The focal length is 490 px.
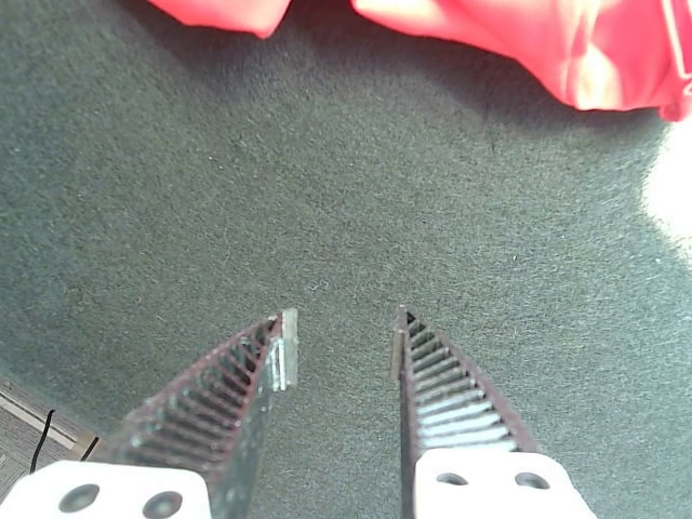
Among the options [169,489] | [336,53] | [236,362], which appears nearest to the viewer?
[169,489]

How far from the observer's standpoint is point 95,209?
18.3 cm

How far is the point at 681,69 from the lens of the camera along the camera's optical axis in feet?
0.46

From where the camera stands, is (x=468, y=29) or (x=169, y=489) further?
(x=468, y=29)

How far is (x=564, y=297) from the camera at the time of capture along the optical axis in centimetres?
18.7

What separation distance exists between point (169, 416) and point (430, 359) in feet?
0.18

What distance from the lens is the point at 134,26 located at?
16.2cm

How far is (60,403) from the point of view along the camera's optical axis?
21.3 centimetres

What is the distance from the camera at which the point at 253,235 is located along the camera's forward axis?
0.18m

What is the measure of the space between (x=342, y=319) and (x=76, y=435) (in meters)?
0.13

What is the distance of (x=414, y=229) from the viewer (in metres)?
0.18

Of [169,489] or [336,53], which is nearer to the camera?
[169,489]

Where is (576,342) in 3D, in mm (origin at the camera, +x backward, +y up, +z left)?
(-193, -35, -94)

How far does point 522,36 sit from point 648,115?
0.06 m

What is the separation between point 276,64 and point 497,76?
0.239ft

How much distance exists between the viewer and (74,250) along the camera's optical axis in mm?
189

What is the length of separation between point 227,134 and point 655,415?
0.20 m

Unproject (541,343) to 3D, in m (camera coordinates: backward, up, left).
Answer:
(-0.193, -0.036, -0.081)

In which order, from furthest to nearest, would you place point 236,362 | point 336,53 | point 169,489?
1. point 336,53
2. point 236,362
3. point 169,489

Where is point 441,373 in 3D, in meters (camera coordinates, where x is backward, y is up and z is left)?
(-0.105, -0.026, -0.023)

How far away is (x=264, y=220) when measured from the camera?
18.1 centimetres

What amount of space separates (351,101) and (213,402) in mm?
111
